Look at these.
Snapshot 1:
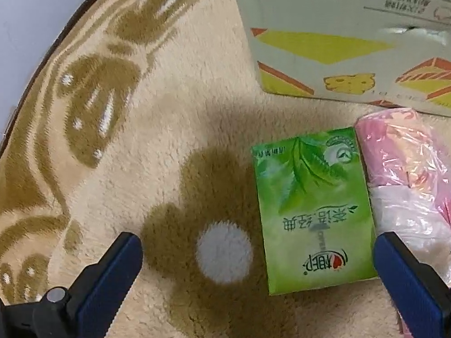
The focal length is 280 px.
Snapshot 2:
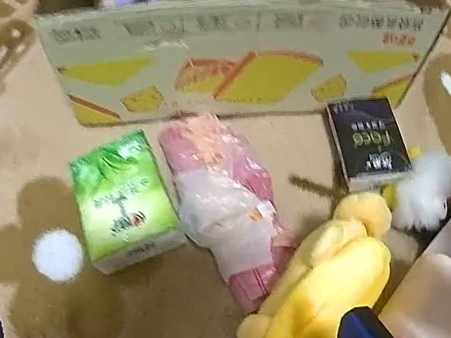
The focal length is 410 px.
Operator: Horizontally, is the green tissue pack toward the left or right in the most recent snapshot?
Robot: Left
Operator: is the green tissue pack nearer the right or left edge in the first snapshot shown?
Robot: Right
